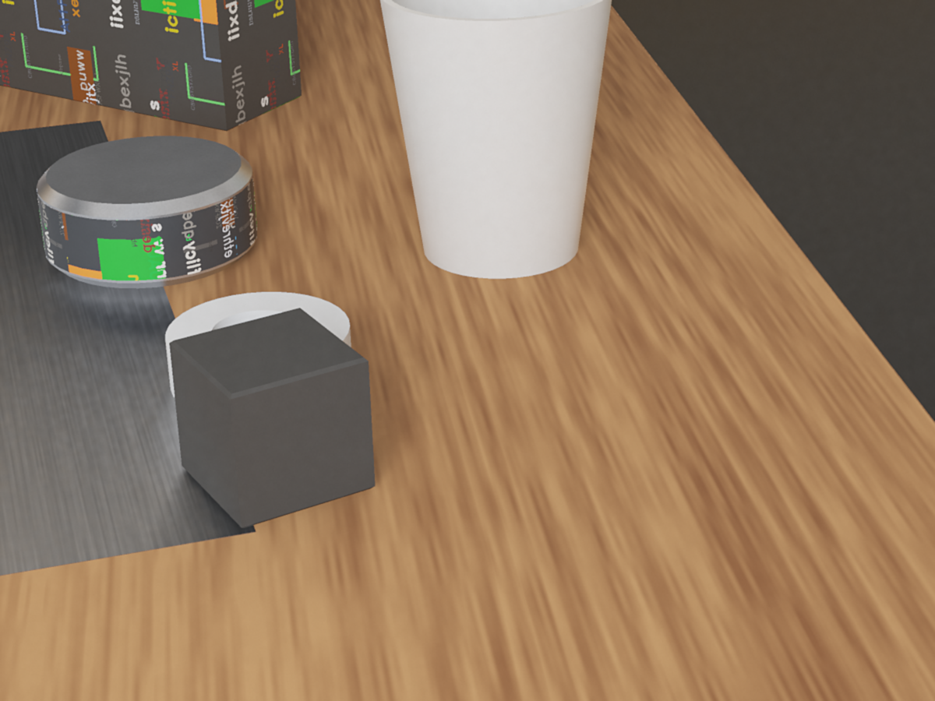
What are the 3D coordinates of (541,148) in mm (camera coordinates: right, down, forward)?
(27, -75, 717)

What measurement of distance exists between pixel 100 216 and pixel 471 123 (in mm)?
146

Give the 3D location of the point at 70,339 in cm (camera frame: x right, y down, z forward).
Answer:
(-14.5, -0.4, 70.4)

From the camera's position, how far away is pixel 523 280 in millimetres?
742

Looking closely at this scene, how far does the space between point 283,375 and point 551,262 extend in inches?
7.97

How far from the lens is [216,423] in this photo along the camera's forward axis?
0.574 metres

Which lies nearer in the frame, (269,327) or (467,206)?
(269,327)

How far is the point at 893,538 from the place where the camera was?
1.856ft

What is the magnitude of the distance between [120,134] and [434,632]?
447 mm

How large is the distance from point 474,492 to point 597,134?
0.333 meters

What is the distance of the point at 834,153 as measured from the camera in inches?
131.48

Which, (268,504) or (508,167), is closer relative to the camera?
(268,504)

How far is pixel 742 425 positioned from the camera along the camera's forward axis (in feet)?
2.070

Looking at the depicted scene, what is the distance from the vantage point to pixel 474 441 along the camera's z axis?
2.054ft

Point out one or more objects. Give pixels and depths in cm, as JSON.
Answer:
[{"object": "can", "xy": [147, 211], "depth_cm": 72.8}]

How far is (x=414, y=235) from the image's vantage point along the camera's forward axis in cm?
78.5

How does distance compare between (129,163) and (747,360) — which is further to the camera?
(129,163)

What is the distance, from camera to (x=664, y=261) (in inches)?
29.72
